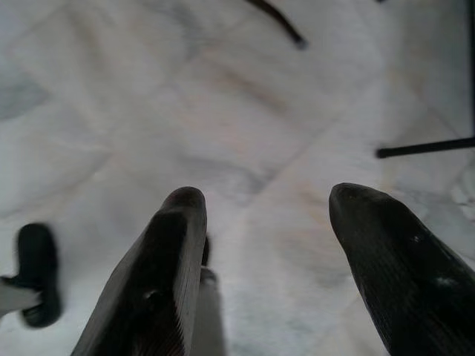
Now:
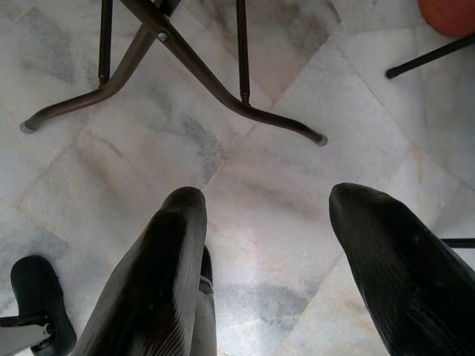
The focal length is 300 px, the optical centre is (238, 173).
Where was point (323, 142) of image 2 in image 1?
[303, 45]
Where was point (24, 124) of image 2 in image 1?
out of view
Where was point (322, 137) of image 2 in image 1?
[303, 40]
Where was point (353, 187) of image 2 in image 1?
on the gripper
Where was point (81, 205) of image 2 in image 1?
[69, 62]
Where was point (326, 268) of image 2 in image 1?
[287, 159]
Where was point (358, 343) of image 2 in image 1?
[306, 230]
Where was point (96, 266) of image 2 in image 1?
[75, 118]
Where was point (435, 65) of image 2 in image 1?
out of view
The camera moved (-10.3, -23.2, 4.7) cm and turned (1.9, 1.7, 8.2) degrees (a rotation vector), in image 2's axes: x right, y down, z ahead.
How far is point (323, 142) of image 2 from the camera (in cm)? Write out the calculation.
In image 1: (303, 45)
Lens distortion: small
Corrected for the turn = (303, 45) rotated by (-1.9, -1.7, -8.2) degrees = (275, 50)
Disparity in y = 50 - 142 = -92 px
Pixels from centre = 50 - 173 = -123 px
Depth = (focal length · move down - pixels from centre · move ahead) / disparity = (300 · (-23.2) - (-123) · 4.7) / (-92) = (-6960 - (-578.1)) / (-92) = -6381.9 / (-92) = 69.4 cm
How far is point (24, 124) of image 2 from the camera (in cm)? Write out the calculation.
In image 1: out of view, so can't triangulate
Depth by eye ≈ 60.7 cm
